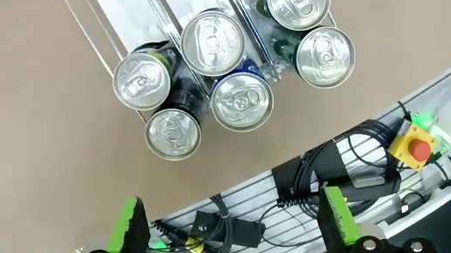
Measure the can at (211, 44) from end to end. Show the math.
Physical size ~ 5.2 cm
Edge pixels: (189, 66), (236, 20)
Apparent size = sqrt((236 - 189)**2 + (66 - 20)**2) = 66 px
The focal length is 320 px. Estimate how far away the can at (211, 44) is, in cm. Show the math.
Depth = focal length * physical size / apparent size = 320 * 5.2 / 66 = 25.2 cm
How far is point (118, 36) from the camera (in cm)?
38.2
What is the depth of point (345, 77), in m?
0.251
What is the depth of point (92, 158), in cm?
44.0
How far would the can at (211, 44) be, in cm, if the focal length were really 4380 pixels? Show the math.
Depth = focal length * physical size / apparent size = 4380 * 5.2 / 66 = 345.1 cm
